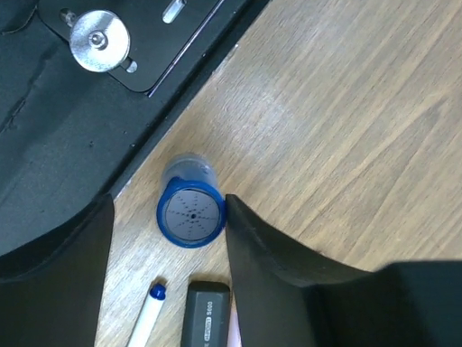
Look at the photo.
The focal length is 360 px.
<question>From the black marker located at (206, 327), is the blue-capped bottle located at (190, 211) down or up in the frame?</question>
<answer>Up</answer>
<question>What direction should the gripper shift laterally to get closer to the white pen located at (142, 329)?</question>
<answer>Left</answer>
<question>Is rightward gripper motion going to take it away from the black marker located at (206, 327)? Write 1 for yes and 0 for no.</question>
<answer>0</answer>
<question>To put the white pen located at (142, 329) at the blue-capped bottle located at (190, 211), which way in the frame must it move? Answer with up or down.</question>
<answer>Up</answer>
